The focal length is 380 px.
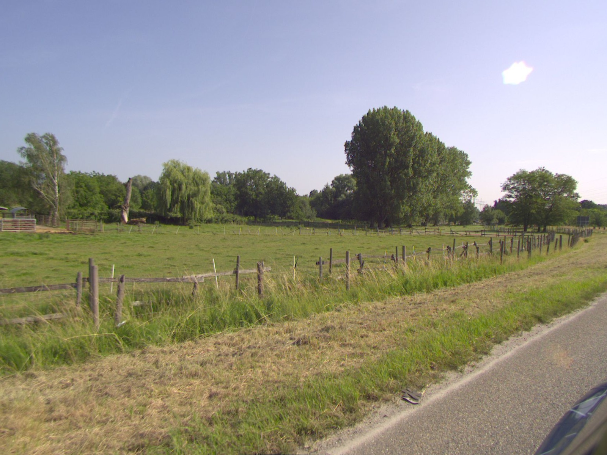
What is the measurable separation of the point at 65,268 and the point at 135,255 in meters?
8.44

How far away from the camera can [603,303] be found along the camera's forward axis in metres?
7.79

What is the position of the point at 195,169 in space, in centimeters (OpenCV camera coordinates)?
(-2246, -1161, 7664)

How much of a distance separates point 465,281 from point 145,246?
3115 cm

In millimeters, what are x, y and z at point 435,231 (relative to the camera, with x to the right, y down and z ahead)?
(26878, 761, 79023)

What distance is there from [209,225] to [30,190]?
3181cm

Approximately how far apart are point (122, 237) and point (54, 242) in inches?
323

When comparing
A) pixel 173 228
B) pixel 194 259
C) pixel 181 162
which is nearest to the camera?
pixel 194 259

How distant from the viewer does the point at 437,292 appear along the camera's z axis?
10.8m

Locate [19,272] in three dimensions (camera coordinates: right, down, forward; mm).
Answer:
(-13844, 2102, 17478)

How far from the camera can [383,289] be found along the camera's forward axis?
35.0ft

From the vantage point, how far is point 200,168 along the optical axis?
253 ft

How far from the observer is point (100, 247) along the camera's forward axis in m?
33.1

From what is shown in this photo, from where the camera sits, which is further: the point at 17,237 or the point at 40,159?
the point at 40,159

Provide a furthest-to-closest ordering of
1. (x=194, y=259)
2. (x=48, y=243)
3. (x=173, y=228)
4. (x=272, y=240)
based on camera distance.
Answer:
(x=173, y=228) > (x=272, y=240) > (x=48, y=243) > (x=194, y=259)

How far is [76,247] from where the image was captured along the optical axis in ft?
109

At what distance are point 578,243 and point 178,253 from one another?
3737 cm

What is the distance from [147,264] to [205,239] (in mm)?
24522

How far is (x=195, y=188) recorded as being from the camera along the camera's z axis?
75064 mm

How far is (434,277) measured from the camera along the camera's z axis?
41.1 ft

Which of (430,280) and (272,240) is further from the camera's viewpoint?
(272,240)

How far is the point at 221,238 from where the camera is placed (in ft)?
162

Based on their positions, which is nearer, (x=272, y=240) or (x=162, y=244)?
(x=162, y=244)
